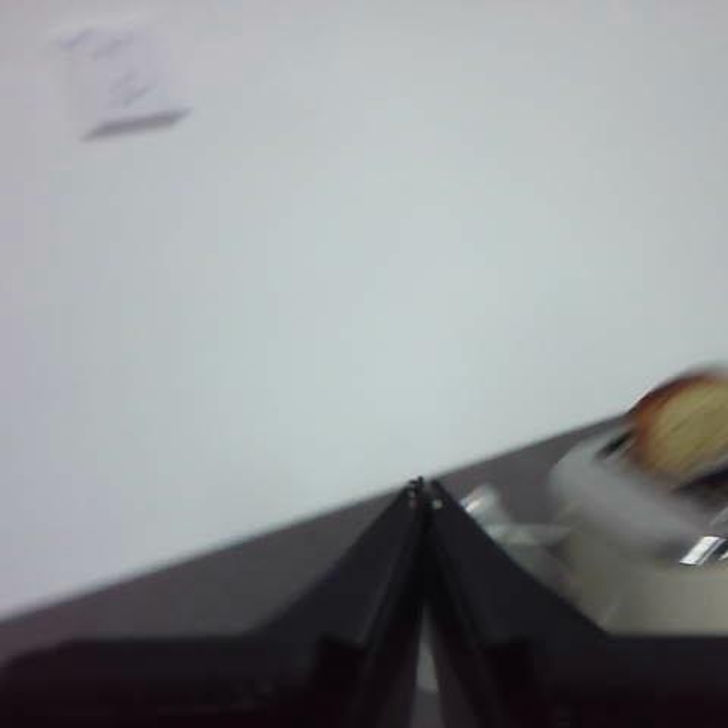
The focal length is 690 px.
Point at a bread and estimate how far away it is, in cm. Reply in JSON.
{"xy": [701, 417], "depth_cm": 48.0}
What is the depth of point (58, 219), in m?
0.673
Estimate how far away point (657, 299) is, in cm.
93.1
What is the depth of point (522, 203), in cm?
82.8
